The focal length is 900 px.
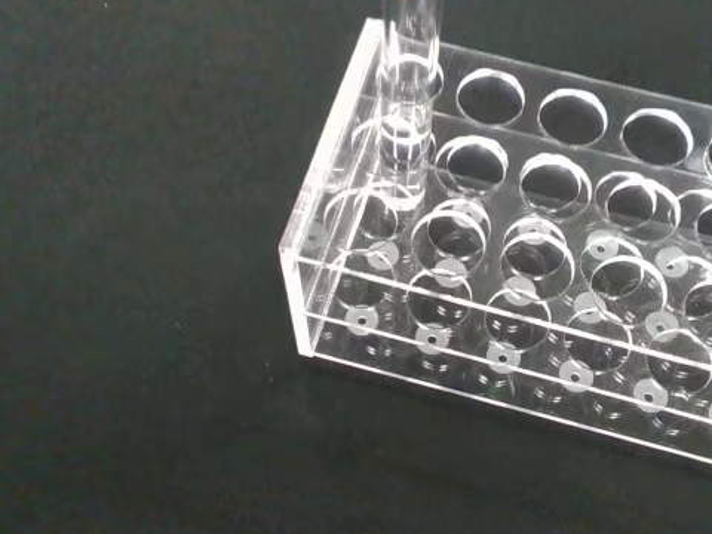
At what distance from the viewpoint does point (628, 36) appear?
0.363 metres

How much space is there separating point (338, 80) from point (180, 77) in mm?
60

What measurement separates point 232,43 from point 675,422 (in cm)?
21.7

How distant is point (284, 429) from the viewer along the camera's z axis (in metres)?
0.291

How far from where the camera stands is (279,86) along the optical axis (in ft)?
1.152

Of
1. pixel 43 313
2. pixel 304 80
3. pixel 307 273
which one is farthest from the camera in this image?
pixel 304 80

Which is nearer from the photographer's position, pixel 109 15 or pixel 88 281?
pixel 88 281

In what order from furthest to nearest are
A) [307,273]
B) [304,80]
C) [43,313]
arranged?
[304,80]
[43,313]
[307,273]

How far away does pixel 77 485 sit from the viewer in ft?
0.931

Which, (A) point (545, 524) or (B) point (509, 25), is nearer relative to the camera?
(A) point (545, 524)

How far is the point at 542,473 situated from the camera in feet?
0.929

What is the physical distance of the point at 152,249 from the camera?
0.319 meters

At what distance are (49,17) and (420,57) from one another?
0.179 meters

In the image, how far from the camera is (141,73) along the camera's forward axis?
0.354m

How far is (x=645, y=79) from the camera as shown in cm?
35.2

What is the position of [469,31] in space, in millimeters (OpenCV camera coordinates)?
(46, -95, 363)

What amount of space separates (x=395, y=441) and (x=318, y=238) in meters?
0.073

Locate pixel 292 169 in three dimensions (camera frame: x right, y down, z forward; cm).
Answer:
(-2.3, -3.6, 33.4)

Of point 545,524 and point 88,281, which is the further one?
point 88,281

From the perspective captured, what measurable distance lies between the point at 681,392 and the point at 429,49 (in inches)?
5.34

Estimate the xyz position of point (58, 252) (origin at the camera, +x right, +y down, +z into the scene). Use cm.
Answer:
(-10.2, -0.5, 31.9)

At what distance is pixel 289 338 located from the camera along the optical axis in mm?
304

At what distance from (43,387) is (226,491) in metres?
0.069
